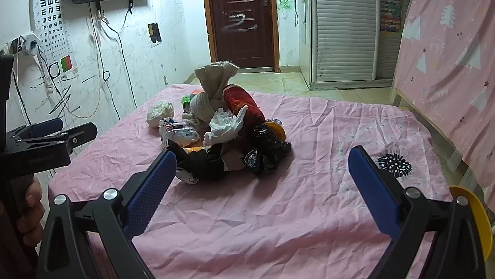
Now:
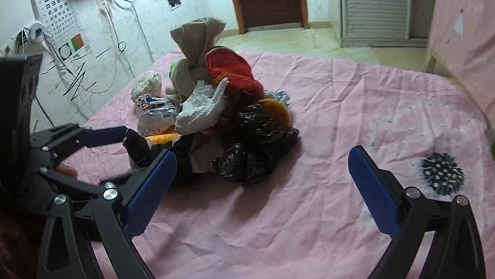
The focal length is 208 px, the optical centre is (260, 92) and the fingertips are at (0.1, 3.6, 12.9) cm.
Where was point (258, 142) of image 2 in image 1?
[267, 147]
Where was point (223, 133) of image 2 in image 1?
[240, 144]
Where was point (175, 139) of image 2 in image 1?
[206, 148]
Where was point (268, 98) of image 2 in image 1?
[269, 121]
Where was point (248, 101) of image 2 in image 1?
[258, 122]
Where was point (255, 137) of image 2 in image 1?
[266, 144]
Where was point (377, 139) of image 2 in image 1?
[344, 147]
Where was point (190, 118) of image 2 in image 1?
[223, 130]
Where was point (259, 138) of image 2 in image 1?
[269, 145]
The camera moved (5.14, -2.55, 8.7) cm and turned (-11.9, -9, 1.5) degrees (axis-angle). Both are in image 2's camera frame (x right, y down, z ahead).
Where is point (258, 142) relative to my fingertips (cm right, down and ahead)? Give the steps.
In image 1: (267, 147)
Lens distortion: small
With the camera's turn undone = (267, 147) rotated by (11.9, 9, -1.5) degrees = (300, 102)
Shift in x = 300 − 258 = 42 px
Pixels from centre = 300 − 260 = 40 px
Depth = (focal length × move right − pixels from centre × move ahead) ÷ shift = (208 × 5.14 − 40 × 8.7) ÷ 42 = (1069.12 − 348) ÷ 42 = 721.12 ÷ 42 = 17.2 cm
Right of the camera = (x − centre x) × depth ÷ focal length = (258 − 260) × 17.2 ÷ 208 = -0.2 cm
Down from the camera = (y − centre y) × depth ÷ focal length = (142 − 92) × 17.2 ÷ 208 = 4.1 cm
From the fingertips = (right, down, depth) − fingertips = (-0.2, 4.1, 17.2) − (0.1, 3.6, 12.9) = (-0.3, 0.5, 4.3) cm
Between the fingers? no
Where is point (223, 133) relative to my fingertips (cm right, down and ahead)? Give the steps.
In image 1: (240, 144)
Lens distortion: small
With the camera's turn undone = (240, 144) rotated by (11.9, 9, -1.5) degrees = (274, 100)
Shift in x = 274 − 223 = 51 px
Pixels from centre = 274 − 260 = 14 px
Depth = (focal length × move right − pixels from centre × move ahead) ÷ shift = (208 × 5.14 − 14 × 8.7) ÷ 51 = (1069.12 − 121.8) ÷ 51 = 947.32 ÷ 51 = 18.6 cm
Right of the camera ≈ -3.4 cm
Down from the camera ≈ 3.8 cm
From the fingertips = (right, down, depth) − fingertips = (-3.4, 3.8, 18.6) − (0.1, 3.6, 12.9) = (-3.5, 0.2, 5.7) cm
Between the fingers? no
